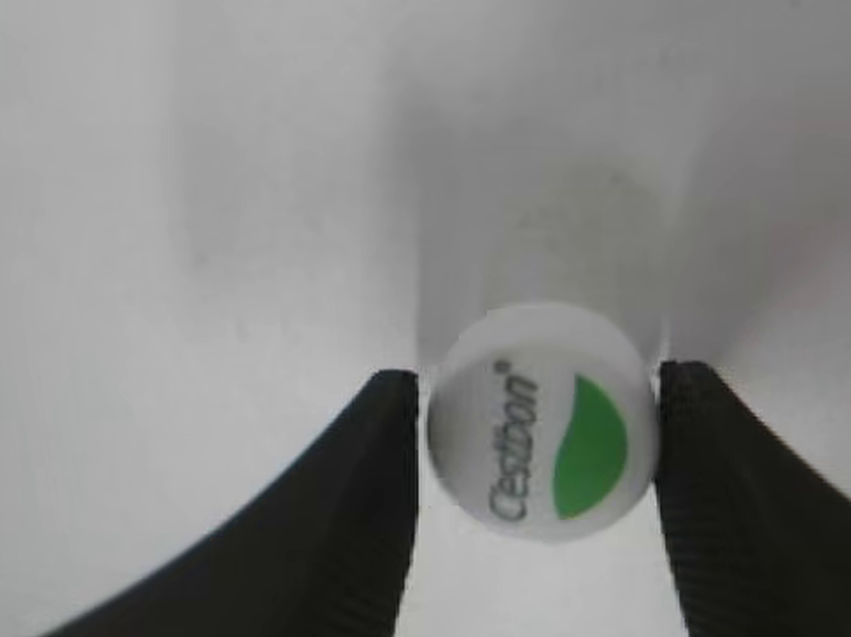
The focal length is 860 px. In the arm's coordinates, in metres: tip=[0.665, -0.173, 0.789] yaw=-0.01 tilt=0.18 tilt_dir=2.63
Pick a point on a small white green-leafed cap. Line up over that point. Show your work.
Small white green-leafed cap: at (540, 445)
Where the gripper would land: (538, 429)
Error right in the picture ≈ 0.001 m
Error up in the picture ≈ 0.004 m
Picture right, in the arm's axes = (cos(yaw), sin(yaw)) = (cos(-0.01), sin(-0.01)) = (1.000, -0.010)
Picture up, in the arm's axes = (-sin(yaw), cos(yaw)) = (0.010, 1.000)
Move = error right · picture right + error up · picture up = 0.001 · (1.000, -0.010) + 0.004 · (0.010, 1.000) = (0.001, 0.004) m
Goal = tip + move = (0.665, -0.173) + (0.001, 0.004) = (0.666, -0.169) m
Distance to move = √(0.001² + 0.004²) = 0.004 m
Lined up before moving (within 0.02 m)? 0.004 < 0.02, so yes
